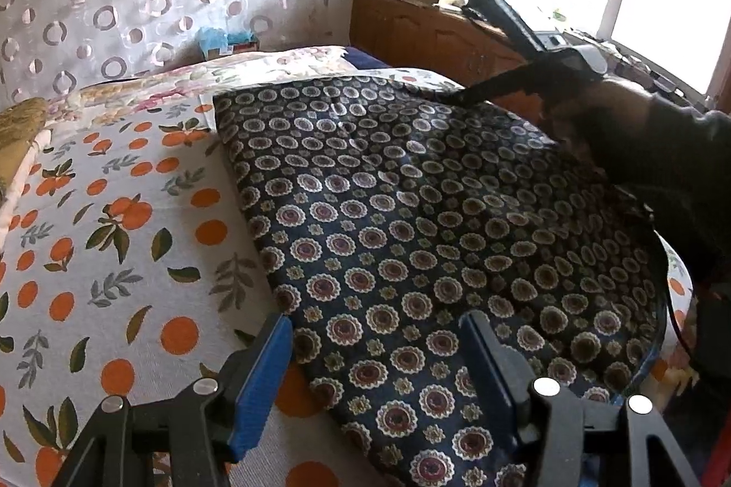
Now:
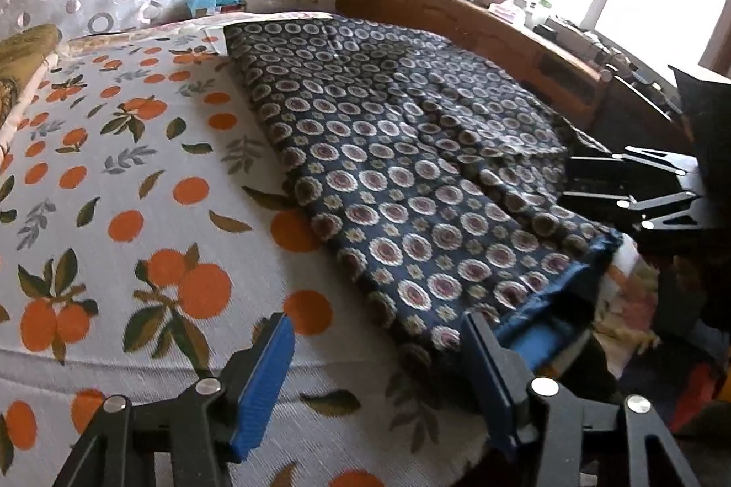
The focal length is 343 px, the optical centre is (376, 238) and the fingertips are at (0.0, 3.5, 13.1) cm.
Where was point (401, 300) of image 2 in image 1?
[413, 482]
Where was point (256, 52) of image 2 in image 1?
[244, 135]
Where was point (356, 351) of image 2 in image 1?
out of view
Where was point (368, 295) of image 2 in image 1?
[375, 472]
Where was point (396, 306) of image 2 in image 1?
[408, 486]
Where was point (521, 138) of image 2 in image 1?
[556, 210]
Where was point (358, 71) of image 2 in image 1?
[366, 144]
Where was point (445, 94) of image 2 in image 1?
[467, 162]
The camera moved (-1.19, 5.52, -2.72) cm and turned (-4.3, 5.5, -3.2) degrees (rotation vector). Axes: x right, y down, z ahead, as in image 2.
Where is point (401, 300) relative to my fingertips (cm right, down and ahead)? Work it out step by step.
Same point in image 1: (413, 482)
Lens distortion: too large to triangulate
Estimated depth ~ 13.4 cm
Right of the camera = (x - centre x) * depth / focal length = (401 - 376) * 13.4 / 343 = 1.0 cm
Down from the camera = (y - centre y) * depth / focal length = (300 - 238) * 13.4 / 343 = 2.4 cm
Offset = (right, down, depth) - fingertips = (1.0, 2.4, 13.4) - (0.0, 3.5, 13.1) = (1.0, -1.1, 0.3) cm
Is that point where the fingertips would close? maybe
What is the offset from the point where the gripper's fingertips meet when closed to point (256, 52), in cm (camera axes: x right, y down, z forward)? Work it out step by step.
Same point in image 1: (244, 135)
Lens distortion: too large to triangulate
Estimated depth ~ 22.6 cm
Right of the camera ~ -9.4 cm
Down from the camera ~ -14.5 cm
Offset = (right, down, depth) - fingertips = (-9.4, -14.5, 22.6) - (0.0, 3.5, 13.1) = (-9.4, -18.0, 9.5) cm
Is that point where the fingertips would close? no
